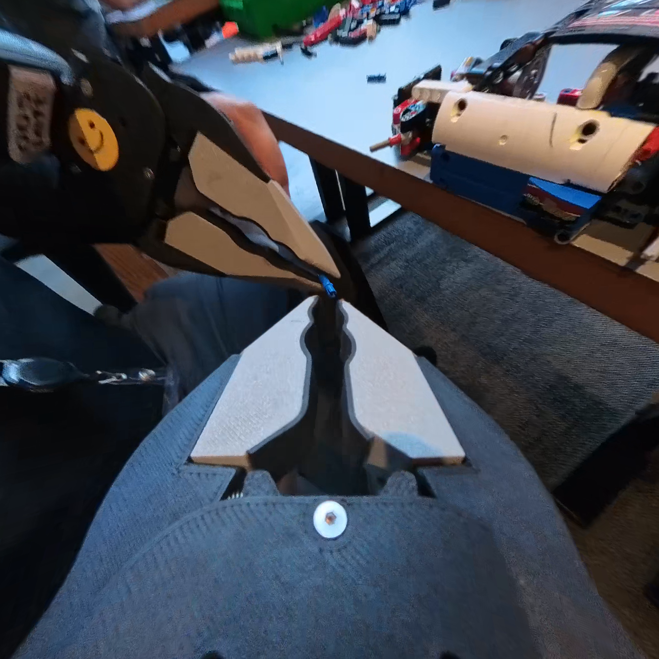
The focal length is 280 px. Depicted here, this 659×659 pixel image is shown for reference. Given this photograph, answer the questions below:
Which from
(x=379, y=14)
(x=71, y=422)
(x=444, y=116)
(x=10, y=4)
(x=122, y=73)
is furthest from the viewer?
(x=10, y=4)

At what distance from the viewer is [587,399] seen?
68.4cm

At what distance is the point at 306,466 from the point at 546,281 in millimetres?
227

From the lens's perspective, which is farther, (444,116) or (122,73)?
(444,116)

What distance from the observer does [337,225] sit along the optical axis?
48.86 inches

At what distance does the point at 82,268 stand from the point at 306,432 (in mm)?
444

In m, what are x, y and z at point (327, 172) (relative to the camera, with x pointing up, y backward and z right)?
(0.615, -1.086, -0.007)

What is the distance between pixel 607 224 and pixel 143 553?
0.221 metres

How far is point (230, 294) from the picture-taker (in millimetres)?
351

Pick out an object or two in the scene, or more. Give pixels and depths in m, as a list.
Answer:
- green bin (271, 14): 0.524 m
- part-built Lego car (534, 142): 0.133 m
- pin (328, 285): 0.161 m

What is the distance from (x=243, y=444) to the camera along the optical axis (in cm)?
6.7

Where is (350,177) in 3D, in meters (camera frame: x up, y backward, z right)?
(0.152, -0.276, 0.021)

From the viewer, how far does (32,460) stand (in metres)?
0.172

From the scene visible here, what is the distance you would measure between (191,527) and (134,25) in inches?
38.98

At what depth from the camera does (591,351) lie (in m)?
0.738

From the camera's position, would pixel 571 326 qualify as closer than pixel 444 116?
No

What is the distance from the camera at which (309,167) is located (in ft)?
5.180

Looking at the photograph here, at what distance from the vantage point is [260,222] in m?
0.149
